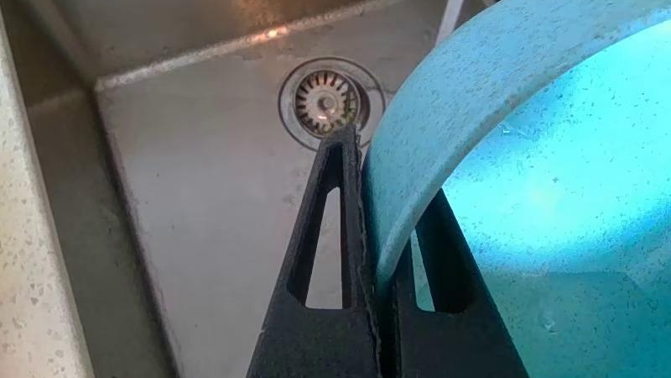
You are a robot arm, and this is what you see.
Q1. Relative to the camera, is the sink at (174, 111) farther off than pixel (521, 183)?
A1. yes

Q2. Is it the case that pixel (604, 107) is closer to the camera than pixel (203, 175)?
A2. yes

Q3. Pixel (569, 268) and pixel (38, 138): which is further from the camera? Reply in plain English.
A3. Comparing pixel (569, 268) with pixel (38, 138), the object at greater depth is pixel (38, 138).

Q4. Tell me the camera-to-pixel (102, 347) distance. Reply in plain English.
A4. Pixel (102, 347) appears at a camera distance of 12.7 in.

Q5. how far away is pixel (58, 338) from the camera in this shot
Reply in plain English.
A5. Relative to the camera, pixel (58, 338) sits at a depth of 11.4 in.

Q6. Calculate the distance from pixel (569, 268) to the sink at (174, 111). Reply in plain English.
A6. From pixel (569, 268) to the sink at (174, 111) it is 18.7 in.

